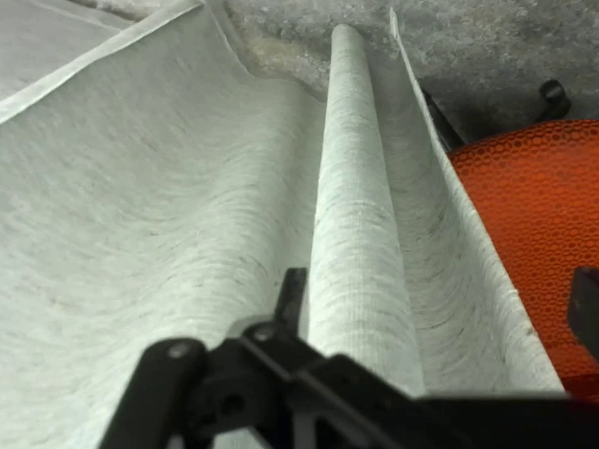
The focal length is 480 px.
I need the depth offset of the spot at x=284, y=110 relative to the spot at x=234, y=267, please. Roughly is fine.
roughly 47 cm
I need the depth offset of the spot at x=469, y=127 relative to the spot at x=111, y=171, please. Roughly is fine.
roughly 70 cm
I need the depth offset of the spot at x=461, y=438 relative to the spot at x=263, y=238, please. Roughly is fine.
roughly -37 cm
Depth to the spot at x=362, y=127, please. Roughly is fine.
roughly 45 cm
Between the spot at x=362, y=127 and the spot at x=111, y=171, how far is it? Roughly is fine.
roughly 28 cm
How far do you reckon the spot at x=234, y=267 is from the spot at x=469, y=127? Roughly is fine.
roughly 103 cm
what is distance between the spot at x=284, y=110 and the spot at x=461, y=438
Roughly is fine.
roughly 82 cm
